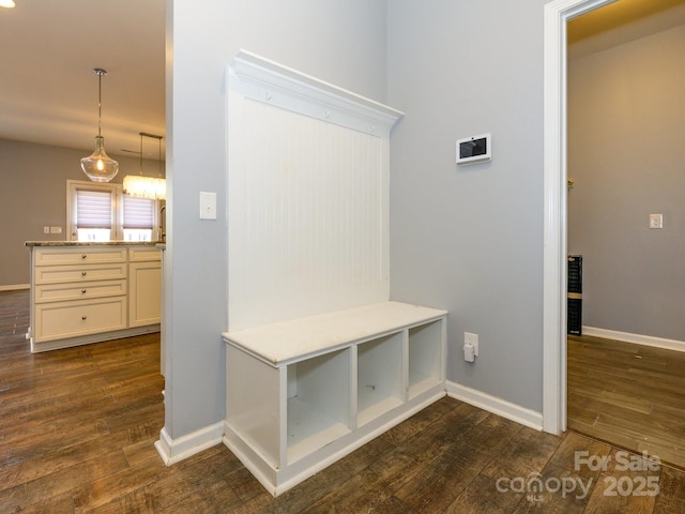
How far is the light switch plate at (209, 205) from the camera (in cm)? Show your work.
Endpoints: (207, 191), (207, 220)
Actual size ≈ 12.9 cm
Apparent size = 220 − 191 = 29 px
Focal length ≈ 340 px
Distance from the camera = focal length × actual size ÷ apparent size = 340 × 12.9 ÷ 29 = 151.2 cm
